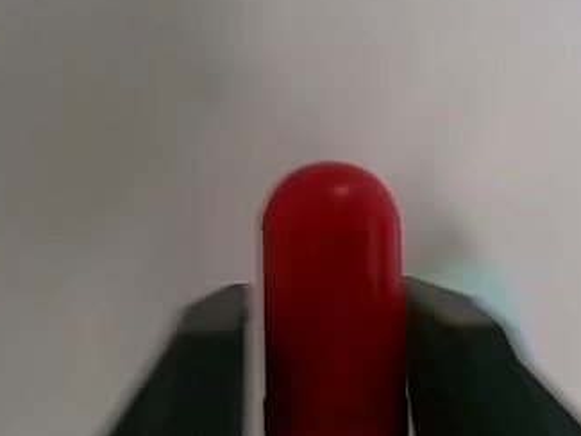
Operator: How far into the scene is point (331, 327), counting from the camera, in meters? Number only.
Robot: 0.082
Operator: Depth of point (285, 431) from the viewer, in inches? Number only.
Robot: 3.4
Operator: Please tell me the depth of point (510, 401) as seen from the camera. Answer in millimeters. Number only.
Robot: 68
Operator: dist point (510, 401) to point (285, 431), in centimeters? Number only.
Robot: 3.0
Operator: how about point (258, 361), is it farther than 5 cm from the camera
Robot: Yes.
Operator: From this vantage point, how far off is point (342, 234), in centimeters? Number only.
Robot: 8.2
